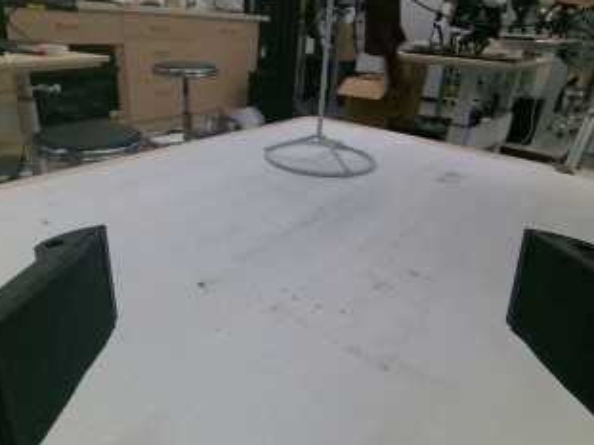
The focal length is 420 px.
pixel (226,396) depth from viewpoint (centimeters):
18.6
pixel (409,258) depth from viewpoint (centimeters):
31.6
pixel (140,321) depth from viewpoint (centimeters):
22.4
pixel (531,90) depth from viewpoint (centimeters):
287.2
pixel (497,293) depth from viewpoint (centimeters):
28.4
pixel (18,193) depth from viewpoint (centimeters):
36.1
